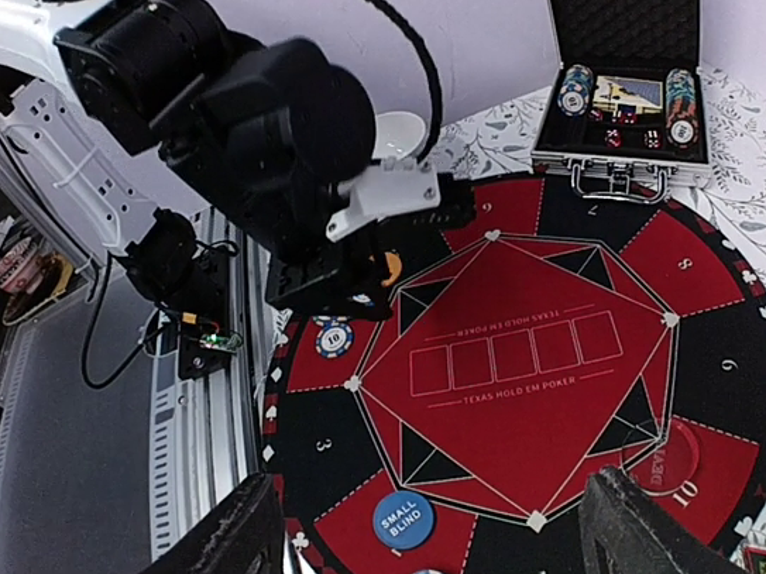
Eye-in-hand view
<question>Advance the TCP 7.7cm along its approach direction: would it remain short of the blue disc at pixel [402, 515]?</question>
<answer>Yes.</answer>
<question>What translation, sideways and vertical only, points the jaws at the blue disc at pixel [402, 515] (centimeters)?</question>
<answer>left by 1.8 and down by 23.7</answer>
